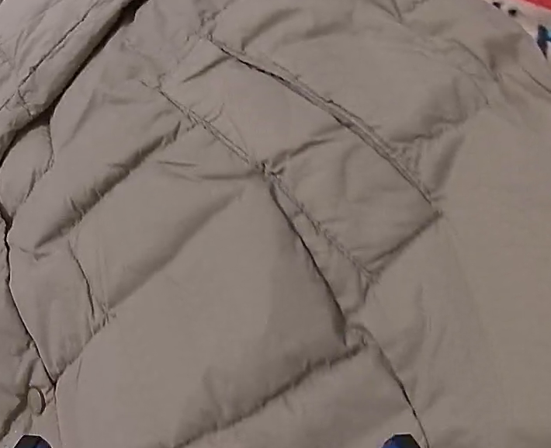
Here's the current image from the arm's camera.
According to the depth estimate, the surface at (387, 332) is 5.8in from the camera.
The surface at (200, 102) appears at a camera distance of 8.1in.
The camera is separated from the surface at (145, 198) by 7.8in.
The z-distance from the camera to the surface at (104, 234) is 8.0in.
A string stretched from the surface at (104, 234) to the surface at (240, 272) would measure 2.9in.
